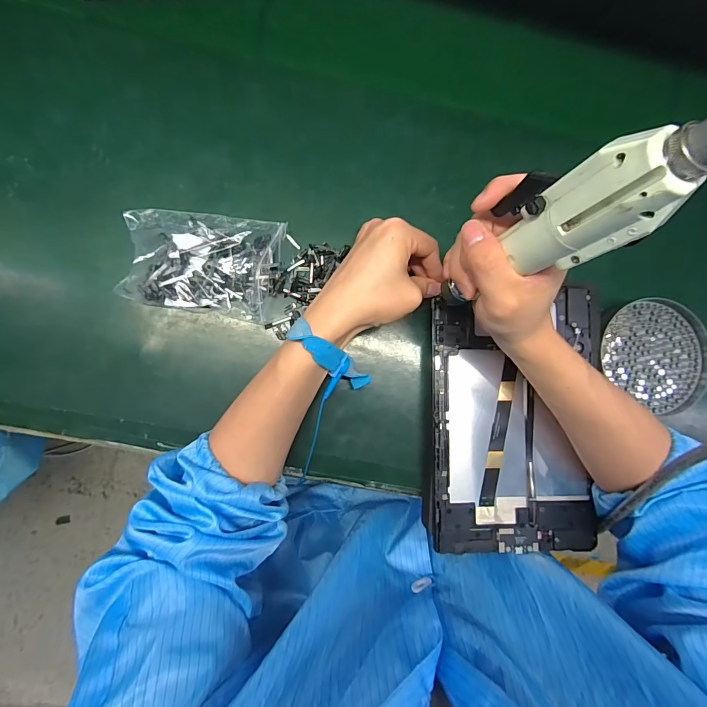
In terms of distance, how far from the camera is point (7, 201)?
0.34 meters

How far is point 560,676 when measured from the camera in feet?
0.85

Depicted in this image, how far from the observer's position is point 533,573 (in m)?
0.32

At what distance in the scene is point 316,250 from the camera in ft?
1.18

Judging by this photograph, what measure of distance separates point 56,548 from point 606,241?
4.547ft

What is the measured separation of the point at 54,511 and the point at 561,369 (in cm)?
128.1

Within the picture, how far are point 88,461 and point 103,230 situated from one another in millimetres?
936

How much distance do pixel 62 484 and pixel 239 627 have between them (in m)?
1.05

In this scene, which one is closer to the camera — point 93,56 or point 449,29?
point 93,56

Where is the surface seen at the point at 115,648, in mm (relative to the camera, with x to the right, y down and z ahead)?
(-146, 181, 231)

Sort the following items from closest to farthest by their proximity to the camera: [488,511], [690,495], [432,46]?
[690,495], [488,511], [432,46]

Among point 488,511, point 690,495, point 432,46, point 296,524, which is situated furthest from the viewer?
point 296,524

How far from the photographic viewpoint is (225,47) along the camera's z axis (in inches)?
14.48

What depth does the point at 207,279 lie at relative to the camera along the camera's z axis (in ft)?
1.13

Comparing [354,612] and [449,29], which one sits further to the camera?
[449,29]

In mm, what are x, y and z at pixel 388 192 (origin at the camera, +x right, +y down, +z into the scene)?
(35, -161, 375)

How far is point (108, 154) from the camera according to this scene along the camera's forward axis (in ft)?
1.17

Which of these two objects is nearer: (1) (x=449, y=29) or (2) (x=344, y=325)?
(2) (x=344, y=325)

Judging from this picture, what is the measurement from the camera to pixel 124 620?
9.67 inches

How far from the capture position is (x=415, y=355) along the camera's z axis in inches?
14.41

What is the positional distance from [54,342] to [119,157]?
184mm

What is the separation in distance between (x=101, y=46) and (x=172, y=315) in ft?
0.88

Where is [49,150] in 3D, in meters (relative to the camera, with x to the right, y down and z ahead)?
(-0.285, -0.190, 0.352)
